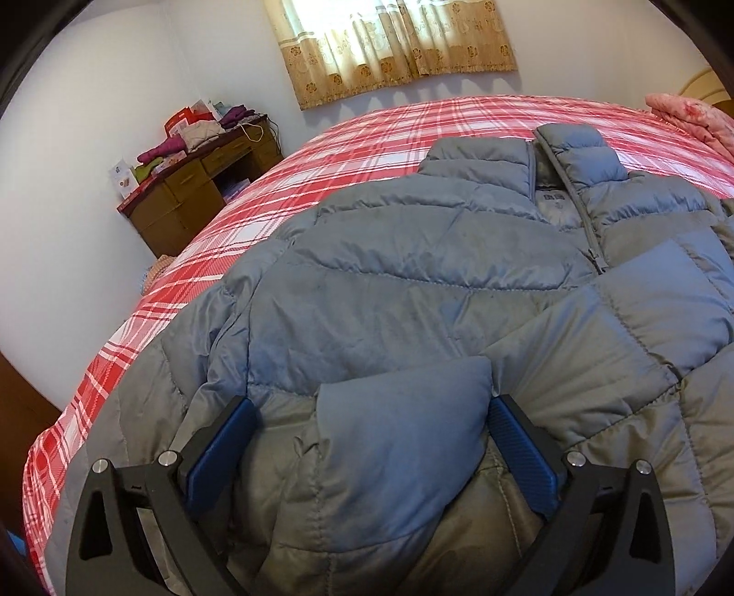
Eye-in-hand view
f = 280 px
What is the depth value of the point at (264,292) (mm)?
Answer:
124
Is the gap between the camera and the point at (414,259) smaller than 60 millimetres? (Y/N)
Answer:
N.
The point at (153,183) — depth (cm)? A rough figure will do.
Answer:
104
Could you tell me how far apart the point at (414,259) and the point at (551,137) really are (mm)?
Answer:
178
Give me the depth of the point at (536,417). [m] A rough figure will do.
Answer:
0.08
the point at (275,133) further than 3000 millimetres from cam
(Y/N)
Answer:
N.
